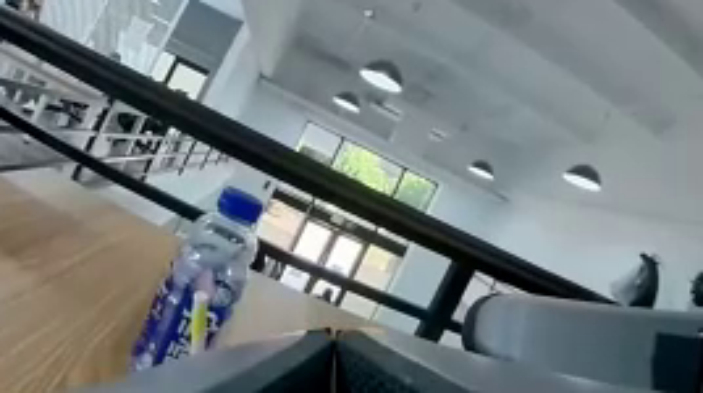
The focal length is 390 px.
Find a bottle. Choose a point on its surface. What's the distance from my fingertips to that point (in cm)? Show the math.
Where the fingertips would meet: at (355, 323), depth ~ 11.0 cm
Bottle: at (205, 279), depth ~ 31.5 cm
Forward = object depth - fingertip depth = 31.5 - 11.0 = 20.5 cm
Right of the fingertips ~ -11.1 cm
Down from the fingertips ~ 6.2 cm
Distance = sqrt(forward**2 + right**2 + down**2) = sqrt(20.5**2 + (-11.1)**2 + 6.2**2) = 24.1 cm
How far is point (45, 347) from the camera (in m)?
0.306
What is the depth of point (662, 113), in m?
4.382
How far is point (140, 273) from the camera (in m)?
0.546
